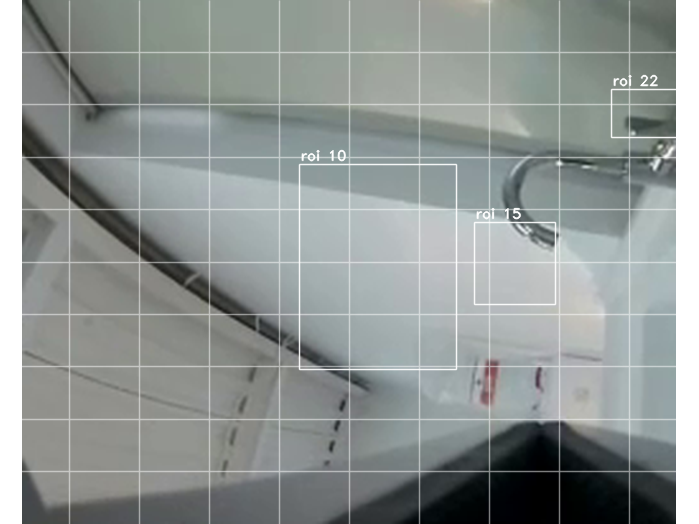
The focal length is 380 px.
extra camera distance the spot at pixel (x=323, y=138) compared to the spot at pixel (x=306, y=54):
176 mm
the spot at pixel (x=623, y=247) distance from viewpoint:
591 mm
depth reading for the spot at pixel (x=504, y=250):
813 mm
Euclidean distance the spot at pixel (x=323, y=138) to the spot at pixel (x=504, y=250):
499 mm
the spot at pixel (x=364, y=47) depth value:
675 mm
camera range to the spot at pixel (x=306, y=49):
744 mm
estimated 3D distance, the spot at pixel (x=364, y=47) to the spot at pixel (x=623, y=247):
626 mm
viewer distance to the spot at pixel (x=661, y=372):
480 mm
